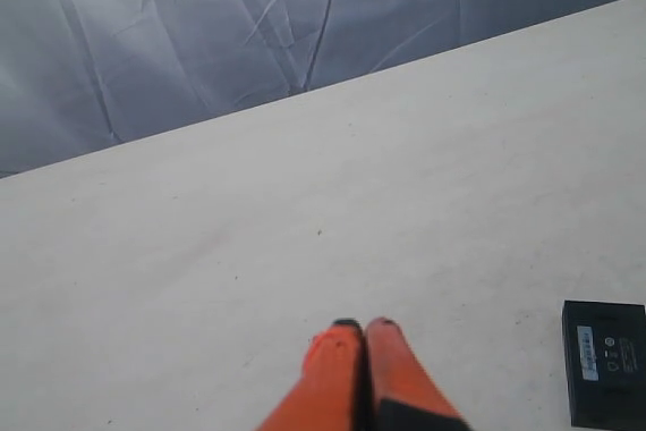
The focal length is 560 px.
Operator: How much space is there between your fingertips and the box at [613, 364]? Tell me briefly.
Robot: It's 30.2 cm.
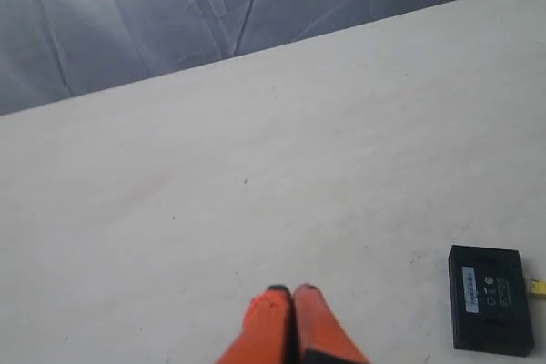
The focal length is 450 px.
Operator: How much space is there between your fingertips and the box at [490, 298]? Tell me briefly.
Robot: It's 28.4 cm.
